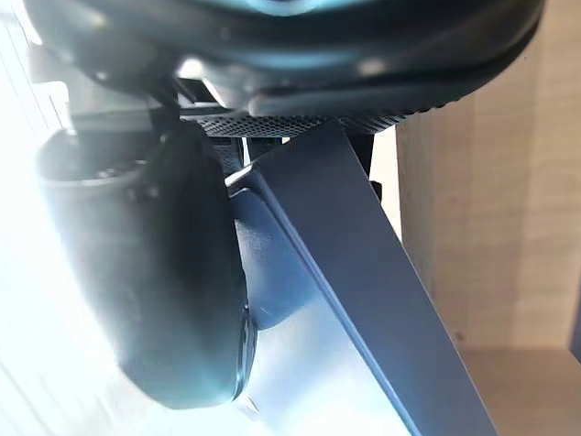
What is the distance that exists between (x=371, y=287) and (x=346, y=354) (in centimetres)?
2.4

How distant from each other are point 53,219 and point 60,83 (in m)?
0.023

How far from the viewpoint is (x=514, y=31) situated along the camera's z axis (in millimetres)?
49

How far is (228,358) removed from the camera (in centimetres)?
6.9

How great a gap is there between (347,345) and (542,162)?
0.483 meters

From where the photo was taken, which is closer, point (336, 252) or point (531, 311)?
point (336, 252)

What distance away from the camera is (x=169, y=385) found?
0.219 feet

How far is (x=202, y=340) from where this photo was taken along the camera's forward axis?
0.063m

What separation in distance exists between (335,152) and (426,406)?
9.3cm

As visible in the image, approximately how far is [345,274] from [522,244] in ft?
1.664

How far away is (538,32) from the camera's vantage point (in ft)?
1.144

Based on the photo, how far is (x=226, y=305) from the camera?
67 mm

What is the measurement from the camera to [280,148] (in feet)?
0.238

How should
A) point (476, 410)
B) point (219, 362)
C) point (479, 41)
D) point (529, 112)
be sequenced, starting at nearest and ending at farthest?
point (479, 41) < point (219, 362) < point (476, 410) < point (529, 112)

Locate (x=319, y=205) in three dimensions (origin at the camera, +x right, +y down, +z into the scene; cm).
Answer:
(0.8, -0.3, 7.6)

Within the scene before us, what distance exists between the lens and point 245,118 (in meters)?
0.074

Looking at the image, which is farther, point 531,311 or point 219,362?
point 531,311

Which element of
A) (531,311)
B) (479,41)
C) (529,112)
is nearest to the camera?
(479,41)

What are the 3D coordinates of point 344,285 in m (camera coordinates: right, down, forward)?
(0.016, 0.020, 0.080)

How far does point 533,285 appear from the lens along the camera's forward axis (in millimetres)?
456

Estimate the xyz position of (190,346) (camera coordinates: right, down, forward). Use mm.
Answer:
(-23, 29, 63)

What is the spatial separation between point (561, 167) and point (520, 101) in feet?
0.383

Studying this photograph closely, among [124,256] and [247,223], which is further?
[247,223]
